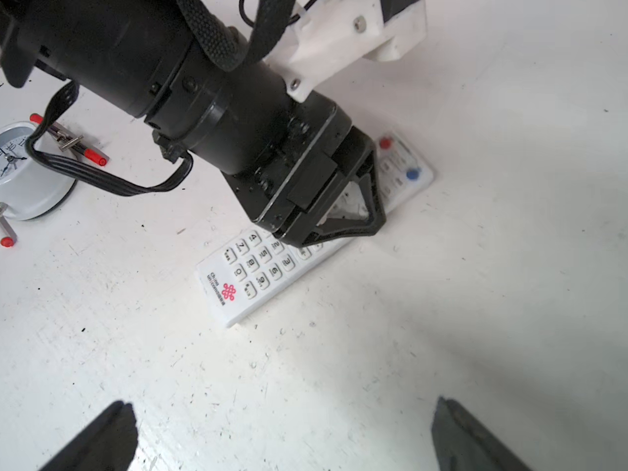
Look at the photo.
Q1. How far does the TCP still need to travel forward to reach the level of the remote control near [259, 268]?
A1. 149 mm

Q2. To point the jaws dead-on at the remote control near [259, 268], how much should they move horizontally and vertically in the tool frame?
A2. Left 17 mm / down 52 mm

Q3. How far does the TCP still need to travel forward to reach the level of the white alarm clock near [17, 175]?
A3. 223 mm

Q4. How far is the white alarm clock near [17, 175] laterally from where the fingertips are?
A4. Left 234 mm

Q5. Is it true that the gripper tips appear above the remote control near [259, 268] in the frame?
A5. No

